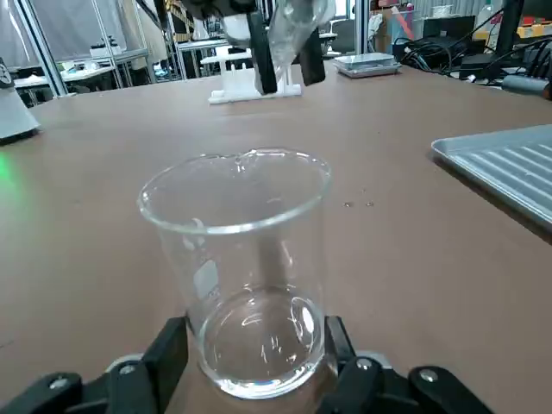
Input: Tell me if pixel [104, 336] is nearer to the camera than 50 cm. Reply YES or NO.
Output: YES
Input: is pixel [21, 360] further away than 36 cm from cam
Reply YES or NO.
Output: NO
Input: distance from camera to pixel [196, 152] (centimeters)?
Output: 49.2 cm
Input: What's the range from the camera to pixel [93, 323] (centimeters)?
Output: 21.0 cm
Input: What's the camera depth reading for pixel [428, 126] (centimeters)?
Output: 48.3 cm
